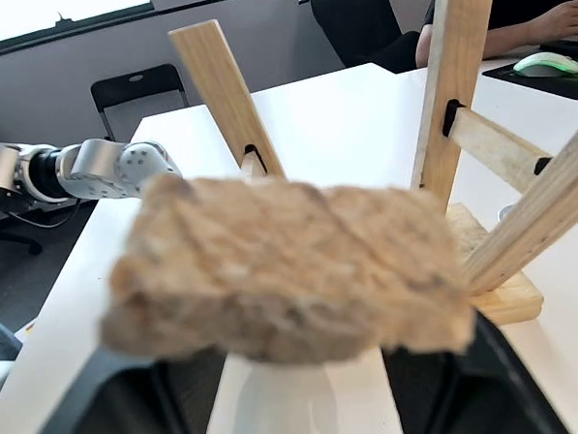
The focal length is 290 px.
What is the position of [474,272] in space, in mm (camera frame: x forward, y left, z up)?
(188, -121, -36)

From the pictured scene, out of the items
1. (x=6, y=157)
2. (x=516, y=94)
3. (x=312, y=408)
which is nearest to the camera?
(x=312, y=408)

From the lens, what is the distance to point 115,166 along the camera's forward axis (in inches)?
13.13

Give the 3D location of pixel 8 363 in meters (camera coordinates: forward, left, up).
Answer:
(0.299, 0.293, -0.153)

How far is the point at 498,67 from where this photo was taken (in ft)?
2.272

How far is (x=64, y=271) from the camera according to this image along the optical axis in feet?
1.245

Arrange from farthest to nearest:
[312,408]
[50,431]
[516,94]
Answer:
[516,94]
[312,408]
[50,431]

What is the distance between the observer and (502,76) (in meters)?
0.649

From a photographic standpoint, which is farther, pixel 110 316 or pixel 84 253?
pixel 84 253

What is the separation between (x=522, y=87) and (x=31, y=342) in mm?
872

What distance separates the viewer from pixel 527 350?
0.686 ft

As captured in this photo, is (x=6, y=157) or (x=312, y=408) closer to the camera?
(x=312, y=408)

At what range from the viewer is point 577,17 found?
2.127 ft

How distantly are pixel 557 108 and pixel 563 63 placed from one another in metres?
0.194

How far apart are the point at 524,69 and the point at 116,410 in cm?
86.0

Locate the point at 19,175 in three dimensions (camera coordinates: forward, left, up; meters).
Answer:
(0.361, 0.322, 0.049)

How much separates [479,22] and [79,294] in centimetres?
45.7

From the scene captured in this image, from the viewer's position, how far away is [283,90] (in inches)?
32.75

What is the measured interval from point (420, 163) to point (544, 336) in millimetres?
165

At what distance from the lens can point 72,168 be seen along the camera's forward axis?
35.1cm

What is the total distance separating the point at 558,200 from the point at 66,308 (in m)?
0.433

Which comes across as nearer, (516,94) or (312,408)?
(312,408)

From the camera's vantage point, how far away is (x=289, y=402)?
211 millimetres
